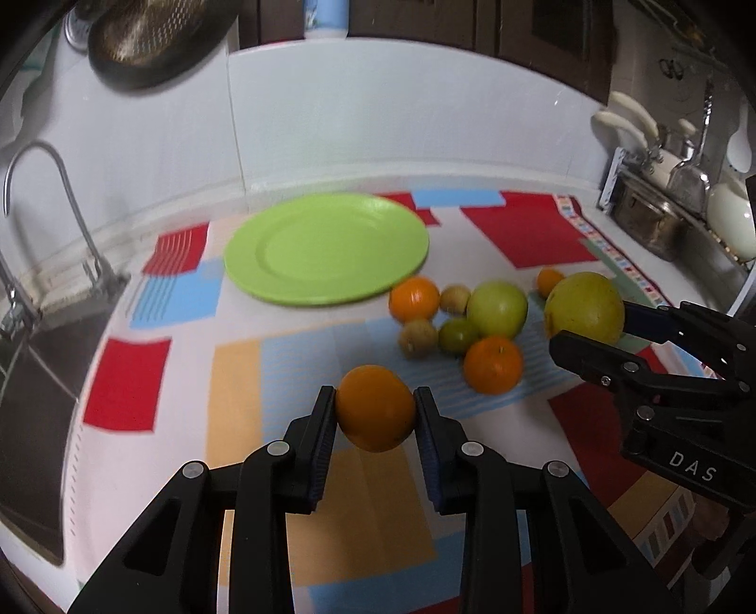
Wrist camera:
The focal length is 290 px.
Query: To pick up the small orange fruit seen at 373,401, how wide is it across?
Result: 3 cm
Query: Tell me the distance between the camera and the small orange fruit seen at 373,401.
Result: 10 cm
